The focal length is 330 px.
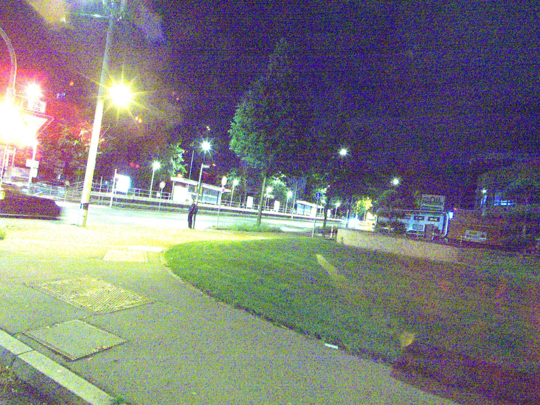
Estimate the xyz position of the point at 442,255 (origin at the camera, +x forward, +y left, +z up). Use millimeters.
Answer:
(7814, -3943, -1176)

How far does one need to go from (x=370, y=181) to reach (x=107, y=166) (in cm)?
5892

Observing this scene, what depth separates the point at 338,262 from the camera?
672 centimetres

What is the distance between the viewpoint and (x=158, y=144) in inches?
2167

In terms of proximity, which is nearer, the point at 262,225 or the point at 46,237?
the point at 46,237

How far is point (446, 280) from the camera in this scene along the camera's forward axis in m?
5.99

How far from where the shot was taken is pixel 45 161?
1874 inches

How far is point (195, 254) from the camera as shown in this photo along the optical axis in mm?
8139

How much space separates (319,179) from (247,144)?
1525cm

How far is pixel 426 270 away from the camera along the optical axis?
642 centimetres

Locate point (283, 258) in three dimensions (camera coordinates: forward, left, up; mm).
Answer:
(7062, -272, -1149)

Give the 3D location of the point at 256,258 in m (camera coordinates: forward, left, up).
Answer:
(7.31, 0.30, -1.18)

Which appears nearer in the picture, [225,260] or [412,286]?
[412,286]

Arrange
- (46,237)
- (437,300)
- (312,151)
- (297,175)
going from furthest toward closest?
1. (297,175)
2. (312,151)
3. (46,237)
4. (437,300)

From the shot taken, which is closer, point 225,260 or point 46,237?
point 225,260

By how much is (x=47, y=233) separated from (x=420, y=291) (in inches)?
406

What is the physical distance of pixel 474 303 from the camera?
516cm

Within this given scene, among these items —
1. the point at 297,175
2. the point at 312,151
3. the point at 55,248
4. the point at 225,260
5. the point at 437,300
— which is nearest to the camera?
the point at 437,300

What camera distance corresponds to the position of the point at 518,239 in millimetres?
10768

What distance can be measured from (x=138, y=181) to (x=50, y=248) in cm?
6053

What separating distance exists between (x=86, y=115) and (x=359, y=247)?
47.7m

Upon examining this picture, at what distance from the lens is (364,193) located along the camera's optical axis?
42323mm

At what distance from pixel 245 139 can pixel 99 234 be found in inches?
582
